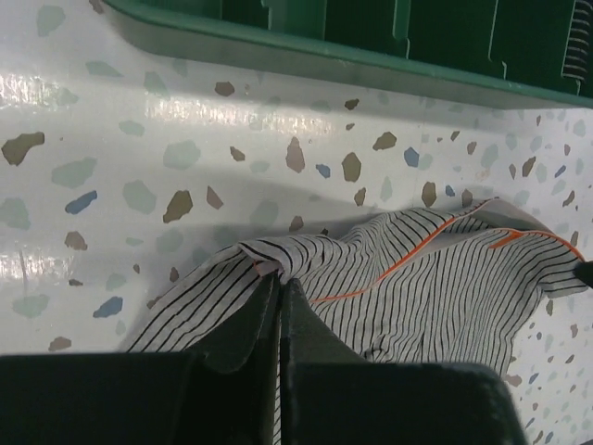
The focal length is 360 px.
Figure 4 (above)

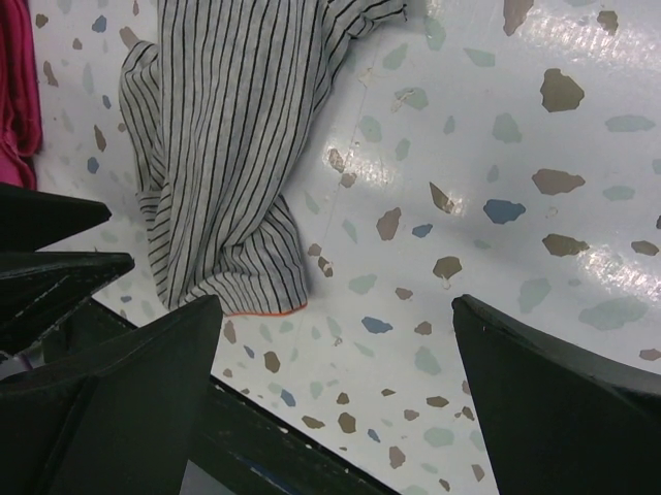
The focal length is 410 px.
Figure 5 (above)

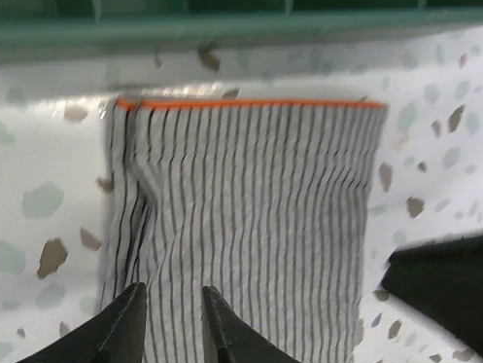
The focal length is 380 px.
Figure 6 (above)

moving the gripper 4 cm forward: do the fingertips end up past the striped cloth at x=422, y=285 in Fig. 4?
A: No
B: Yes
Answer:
A: No
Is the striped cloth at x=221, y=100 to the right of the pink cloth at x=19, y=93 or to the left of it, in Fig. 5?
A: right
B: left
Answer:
A: right
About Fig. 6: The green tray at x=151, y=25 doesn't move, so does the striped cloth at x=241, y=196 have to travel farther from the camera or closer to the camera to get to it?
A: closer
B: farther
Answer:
A: closer
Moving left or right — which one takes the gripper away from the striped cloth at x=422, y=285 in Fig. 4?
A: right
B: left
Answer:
B: left
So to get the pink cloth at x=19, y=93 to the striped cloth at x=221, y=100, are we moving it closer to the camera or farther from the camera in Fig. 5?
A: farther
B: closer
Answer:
B: closer
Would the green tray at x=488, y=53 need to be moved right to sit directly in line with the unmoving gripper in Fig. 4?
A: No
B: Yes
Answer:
A: No
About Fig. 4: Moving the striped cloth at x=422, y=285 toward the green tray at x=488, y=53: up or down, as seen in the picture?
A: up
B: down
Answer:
A: up
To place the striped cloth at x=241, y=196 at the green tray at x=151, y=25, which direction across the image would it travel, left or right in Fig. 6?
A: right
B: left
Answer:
B: left
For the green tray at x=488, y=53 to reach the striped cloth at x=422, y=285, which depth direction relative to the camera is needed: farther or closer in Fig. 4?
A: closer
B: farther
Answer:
B: farther
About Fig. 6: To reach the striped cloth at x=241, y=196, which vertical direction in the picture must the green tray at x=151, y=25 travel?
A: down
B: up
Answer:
A: down
